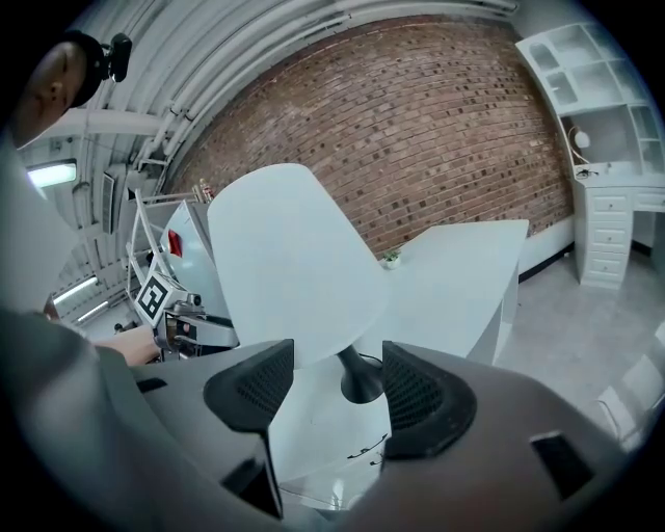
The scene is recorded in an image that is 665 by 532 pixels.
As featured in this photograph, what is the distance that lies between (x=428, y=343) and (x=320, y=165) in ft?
3.858

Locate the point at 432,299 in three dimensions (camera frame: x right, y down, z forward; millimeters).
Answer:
(269, 97, 380)

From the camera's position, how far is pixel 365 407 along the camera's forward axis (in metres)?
0.216

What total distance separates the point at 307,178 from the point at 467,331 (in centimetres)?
38.1

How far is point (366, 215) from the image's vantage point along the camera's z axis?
107.1cm

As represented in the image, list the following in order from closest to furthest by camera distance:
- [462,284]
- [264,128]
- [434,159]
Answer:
[462,284]
[434,159]
[264,128]

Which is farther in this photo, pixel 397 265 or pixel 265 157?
pixel 265 157

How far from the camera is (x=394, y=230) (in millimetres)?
1062

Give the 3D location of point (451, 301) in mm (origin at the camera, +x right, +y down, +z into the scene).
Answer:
(298, 96, 337)

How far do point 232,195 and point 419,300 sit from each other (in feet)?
1.541

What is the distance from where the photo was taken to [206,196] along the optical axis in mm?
834

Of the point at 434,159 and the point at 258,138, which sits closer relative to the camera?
the point at 434,159

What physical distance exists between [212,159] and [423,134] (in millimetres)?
1848

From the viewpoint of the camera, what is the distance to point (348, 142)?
91.9cm

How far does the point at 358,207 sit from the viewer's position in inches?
41.80

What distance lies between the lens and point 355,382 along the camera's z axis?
0.248m

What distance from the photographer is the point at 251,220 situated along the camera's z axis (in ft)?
0.396

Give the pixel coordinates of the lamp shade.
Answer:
(287,260)
